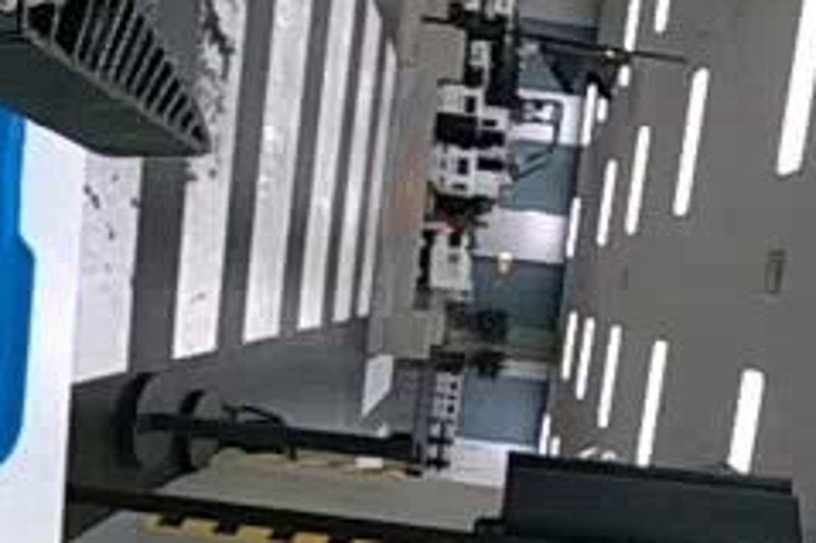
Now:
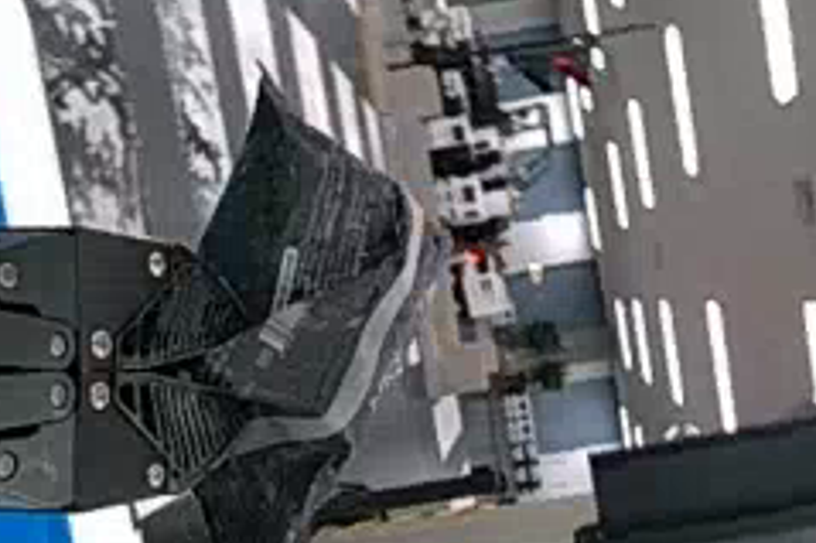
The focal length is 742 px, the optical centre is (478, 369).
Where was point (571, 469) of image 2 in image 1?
[481, 458]
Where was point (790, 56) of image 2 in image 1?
[802, 130]
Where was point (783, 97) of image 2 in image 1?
[784, 168]
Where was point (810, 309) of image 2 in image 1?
[749, 376]
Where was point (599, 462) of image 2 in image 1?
[515, 461]
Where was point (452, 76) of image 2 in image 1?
[481, 47]
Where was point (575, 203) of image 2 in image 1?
[561, 206]
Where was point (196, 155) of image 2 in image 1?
[209, 44]
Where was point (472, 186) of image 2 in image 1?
[469, 160]
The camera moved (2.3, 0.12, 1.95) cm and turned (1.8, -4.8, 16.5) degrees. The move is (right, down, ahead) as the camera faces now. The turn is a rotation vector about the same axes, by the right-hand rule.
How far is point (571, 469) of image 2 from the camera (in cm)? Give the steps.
In image 1: (481, 458)
Lens distortion: small
Without the rotation = (481, 458) rotated by (-1.8, 4.8, -16.5) degrees = (571, 468)
Shift in y = 468 − 469 = -1 px, too small to triangulate
Depth by eye ≈ 1223.5 cm
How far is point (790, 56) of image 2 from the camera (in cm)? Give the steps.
In image 1: (802, 130)
Lens distortion: small
Without the rotation = (802, 130) rotated by (-1.8, 4.8, -16.5) degrees = (792, 54)
Shift in x = 792 − 790 = 2 px, too small to triangulate
Depth by eye ≈ 404.6 cm
